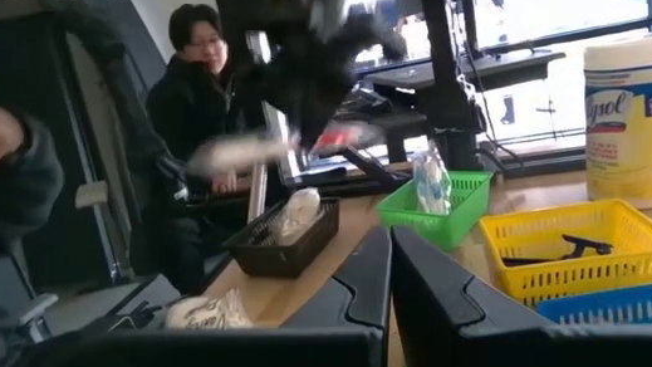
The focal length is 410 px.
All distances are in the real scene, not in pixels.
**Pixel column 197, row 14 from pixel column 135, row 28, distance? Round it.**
159 centimetres

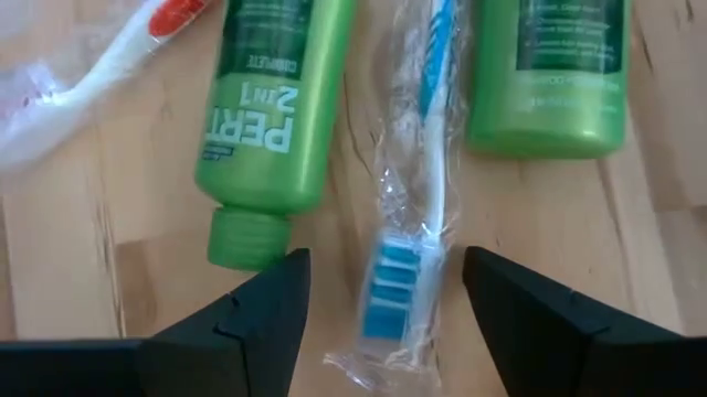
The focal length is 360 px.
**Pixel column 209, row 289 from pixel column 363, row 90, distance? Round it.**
8 centimetres

